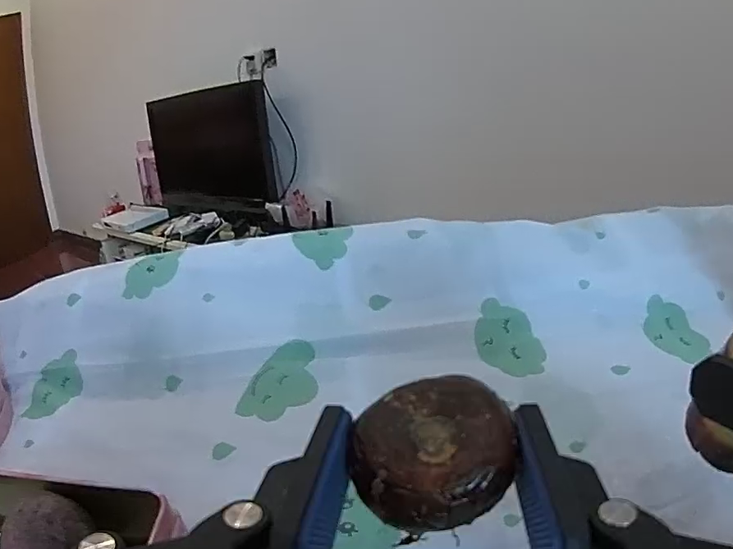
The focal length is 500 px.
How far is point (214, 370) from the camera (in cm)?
30.2
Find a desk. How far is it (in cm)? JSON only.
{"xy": [411, 305], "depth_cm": 33.3}
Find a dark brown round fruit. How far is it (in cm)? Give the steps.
Location: (433, 460)
Edge pixels: (352, 477), (517, 431)
Apparent size = √((517 − 352)² + (477 − 431)²) = 171 px
Real size ≈ 3.7 cm
Distance from the camera = focal length × real size ÷ apparent size = 500 × 3.7 ÷ 171 = 10.8 cm
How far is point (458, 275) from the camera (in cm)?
34.3
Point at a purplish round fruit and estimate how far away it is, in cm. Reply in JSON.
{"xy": [42, 538], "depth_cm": 12.2}
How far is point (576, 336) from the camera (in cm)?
32.6
